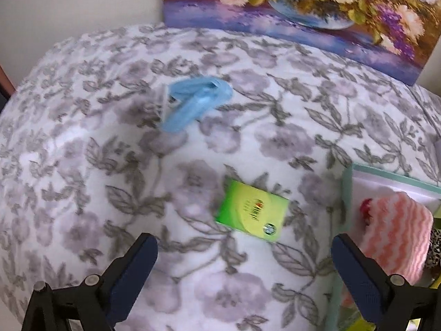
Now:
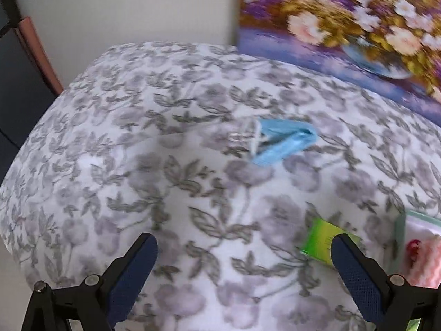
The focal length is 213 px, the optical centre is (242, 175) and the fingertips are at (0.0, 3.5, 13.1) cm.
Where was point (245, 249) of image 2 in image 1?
[159, 224]
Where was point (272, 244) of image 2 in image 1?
[186, 216]
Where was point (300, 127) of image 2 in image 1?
[204, 82]
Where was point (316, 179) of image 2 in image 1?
[235, 139]
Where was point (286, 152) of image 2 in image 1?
[194, 112]
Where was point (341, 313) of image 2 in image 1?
[281, 292]
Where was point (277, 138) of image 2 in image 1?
[185, 99]
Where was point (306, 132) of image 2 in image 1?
[211, 87]
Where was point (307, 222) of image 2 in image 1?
[225, 187]
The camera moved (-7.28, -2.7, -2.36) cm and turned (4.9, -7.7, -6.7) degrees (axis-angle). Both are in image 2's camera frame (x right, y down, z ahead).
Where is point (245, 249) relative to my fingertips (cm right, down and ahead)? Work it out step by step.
In image 1: (159, 224)
Lens distortion: too large to triangulate
Depth by eye ≈ 24.8 cm
Right of the camera ≈ 0.3 cm
Down from the camera ≈ 9.1 cm
Offset = (right, down, depth) - fingertips = (0.3, 9.1, 24.8) - (0.0, 3.5, 13.1) = (0.3, 5.6, 11.7) cm
Between the fingers? no
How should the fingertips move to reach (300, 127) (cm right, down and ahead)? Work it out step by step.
In image 1: (204, 82)
Lens distortion: too large to triangulate
Depth by eye ≈ 25.1 cm
Right of the camera ≈ 7.2 cm
Down from the camera ≈ -5.9 cm
Offset = (right, down, depth) - fingertips = (7.2, -5.9, 25.1) - (0.0, 3.5, 13.1) = (7.2, -9.4, 12.0) cm
Between the fingers? no
